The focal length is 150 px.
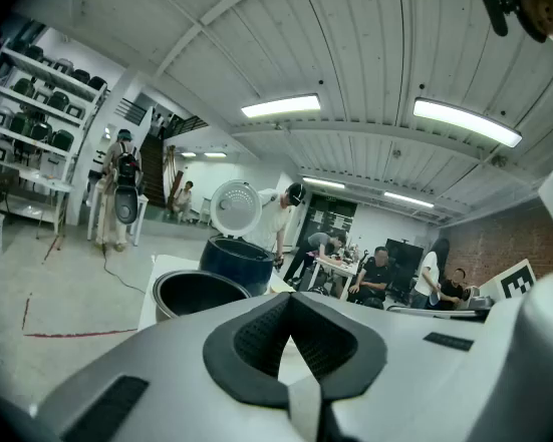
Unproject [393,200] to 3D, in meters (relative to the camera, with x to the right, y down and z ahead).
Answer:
(3.388, -0.577, 3.659)

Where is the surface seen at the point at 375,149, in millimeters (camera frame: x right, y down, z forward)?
(1787, -1303, 2272)

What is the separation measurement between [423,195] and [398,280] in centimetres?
241.1

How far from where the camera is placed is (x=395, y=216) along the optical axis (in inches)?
157.57

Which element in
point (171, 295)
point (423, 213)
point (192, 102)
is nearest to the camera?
point (171, 295)

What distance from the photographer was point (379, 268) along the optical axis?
1.96m

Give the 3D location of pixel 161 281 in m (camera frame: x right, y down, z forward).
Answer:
(-0.265, 0.137, 0.294)

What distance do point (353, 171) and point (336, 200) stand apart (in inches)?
61.65

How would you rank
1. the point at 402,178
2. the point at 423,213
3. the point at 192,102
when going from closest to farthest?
1. the point at 192,102
2. the point at 402,178
3. the point at 423,213

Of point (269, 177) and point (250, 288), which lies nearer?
point (250, 288)

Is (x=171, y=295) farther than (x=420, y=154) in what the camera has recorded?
No

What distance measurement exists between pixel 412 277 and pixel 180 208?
663.9 cm

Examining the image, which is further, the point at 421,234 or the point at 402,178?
the point at 421,234

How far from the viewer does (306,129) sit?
2.29 metres

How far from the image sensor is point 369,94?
1306mm

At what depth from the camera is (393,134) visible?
1575 millimetres

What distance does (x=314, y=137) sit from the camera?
2721 millimetres

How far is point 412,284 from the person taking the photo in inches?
122.94

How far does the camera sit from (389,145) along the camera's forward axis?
1.99 m

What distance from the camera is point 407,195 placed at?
9.243ft

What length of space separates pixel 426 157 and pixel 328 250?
235.9 cm

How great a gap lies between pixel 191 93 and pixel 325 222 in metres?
5.03

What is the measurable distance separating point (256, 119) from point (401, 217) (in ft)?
16.26
